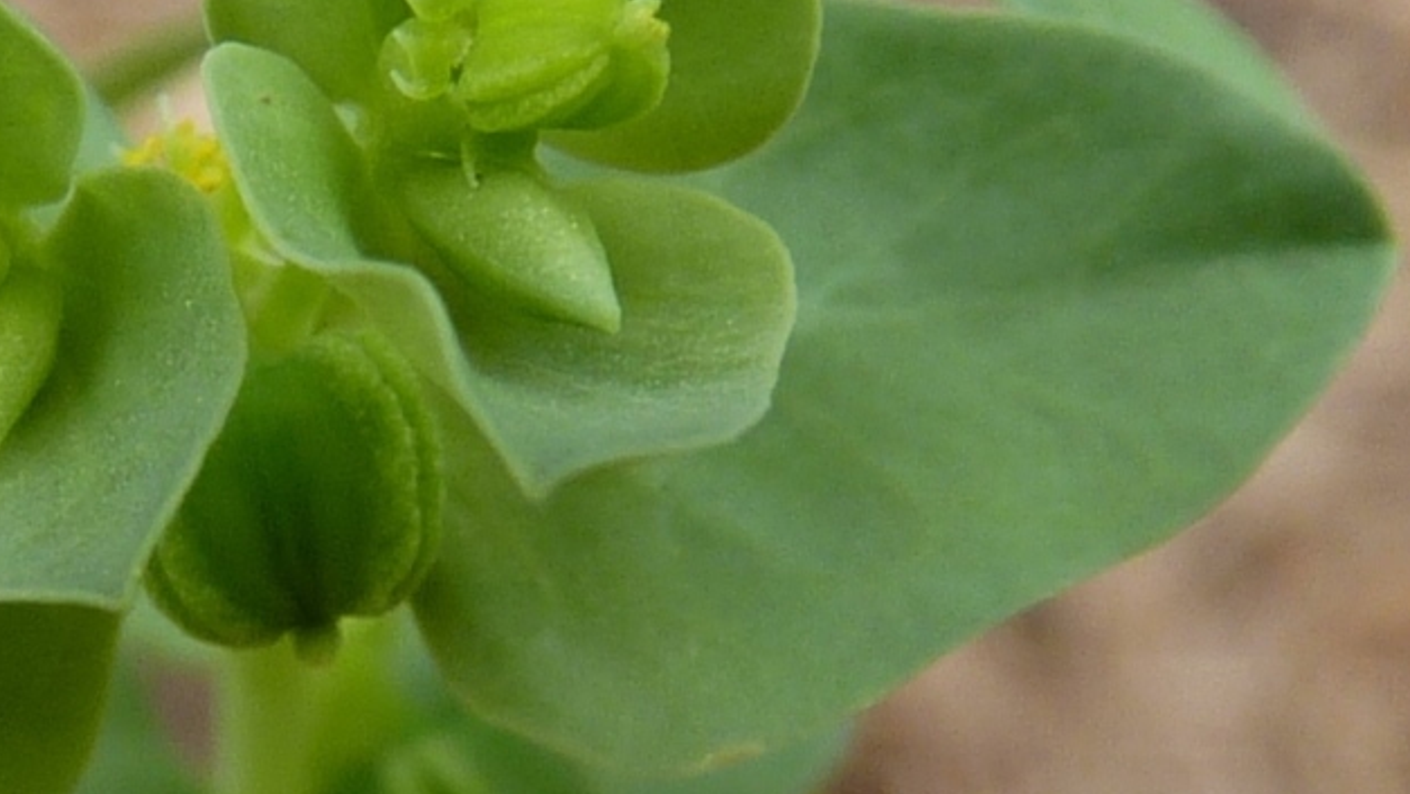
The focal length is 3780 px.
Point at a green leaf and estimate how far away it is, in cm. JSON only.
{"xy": [927, 394], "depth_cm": 4.8}
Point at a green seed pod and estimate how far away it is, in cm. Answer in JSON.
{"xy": [306, 502], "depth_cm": 4.4}
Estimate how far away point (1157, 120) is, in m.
0.047
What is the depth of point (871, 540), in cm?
4.7
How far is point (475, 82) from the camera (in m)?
0.043
